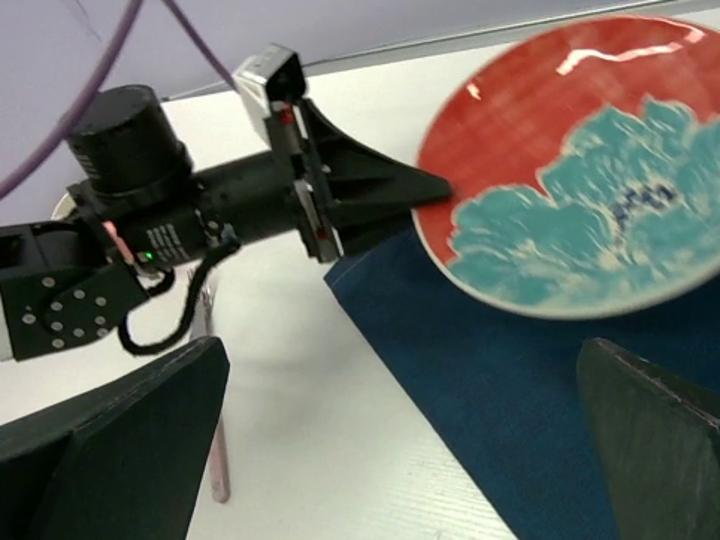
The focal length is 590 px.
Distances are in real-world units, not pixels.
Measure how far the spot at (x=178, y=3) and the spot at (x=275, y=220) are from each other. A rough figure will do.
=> Best guess: 536 mm.
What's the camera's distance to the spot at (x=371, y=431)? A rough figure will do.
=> It's roughly 446 mm from the lens.
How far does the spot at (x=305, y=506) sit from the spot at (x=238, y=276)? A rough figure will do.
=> My estimate is 262 mm.
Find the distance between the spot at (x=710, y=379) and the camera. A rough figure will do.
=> 343 mm, roughly.
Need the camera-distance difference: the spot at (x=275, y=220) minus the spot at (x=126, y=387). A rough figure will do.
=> 277 mm, approximately.
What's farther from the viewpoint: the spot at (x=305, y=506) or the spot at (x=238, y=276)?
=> It's the spot at (x=238, y=276).
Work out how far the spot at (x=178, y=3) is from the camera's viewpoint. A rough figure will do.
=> Somewhere near 778 mm.
